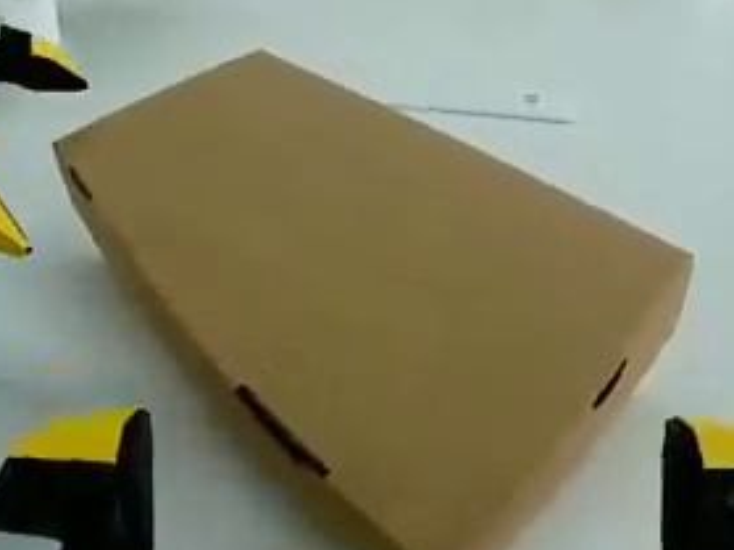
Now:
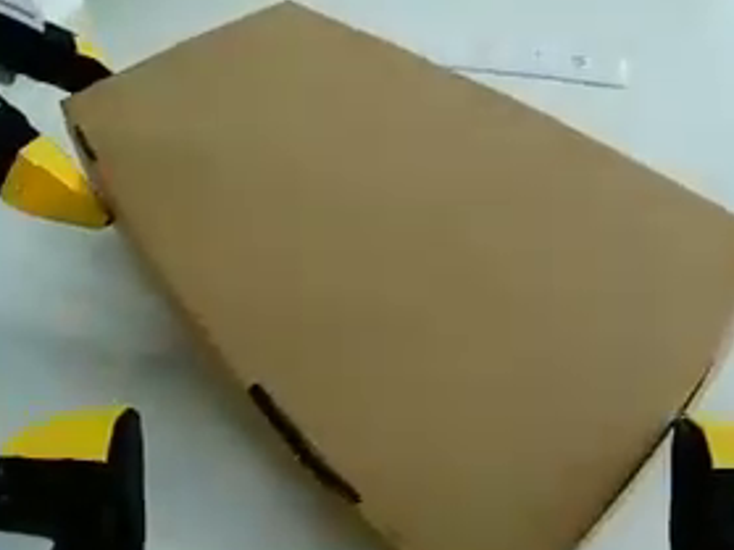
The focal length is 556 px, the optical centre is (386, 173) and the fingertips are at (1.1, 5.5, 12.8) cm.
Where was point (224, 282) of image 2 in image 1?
[208, 303]
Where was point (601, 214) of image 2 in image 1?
[532, 240]
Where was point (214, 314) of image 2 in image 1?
[202, 326]
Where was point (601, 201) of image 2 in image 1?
[533, 229]
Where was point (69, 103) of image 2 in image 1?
[62, 146]
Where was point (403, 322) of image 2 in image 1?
[362, 332]
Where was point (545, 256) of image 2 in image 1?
[482, 276]
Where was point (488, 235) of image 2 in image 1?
[433, 260]
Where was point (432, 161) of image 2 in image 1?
[388, 199]
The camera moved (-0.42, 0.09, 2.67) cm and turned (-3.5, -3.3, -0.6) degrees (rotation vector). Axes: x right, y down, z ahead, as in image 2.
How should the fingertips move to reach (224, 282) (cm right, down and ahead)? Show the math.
Same point in image 1: (208, 303)
Lens distortion: too large to triangulate
Depth by eye ≈ 15.8 cm
Right of the camera ≈ -4.8 cm
Down from the camera ≈ 3.2 cm
Offset = (right, down, depth) - fingertips = (-4.8, 3.2, 15.8) - (1.1, 5.5, 12.8) = (-5.9, -2.3, 3.0) cm
If I closed now, would that point be between the fingertips? no
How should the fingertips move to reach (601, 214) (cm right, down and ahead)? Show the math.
Same point in image 1: (532, 240)
Lens distortion: too large to triangulate
Depth by eye ≈ 17.0 cm
Right of the camera ≈ 6.9 cm
Down from the camera ≈ 1.3 cm
Offset = (right, down, depth) - fingertips = (6.9, 1.3, 17.0) - (1.1, 5.5, 12.8) = (5.8, -4.2, 4.2) cm
If I closed now, would that point be between the fingertips? no
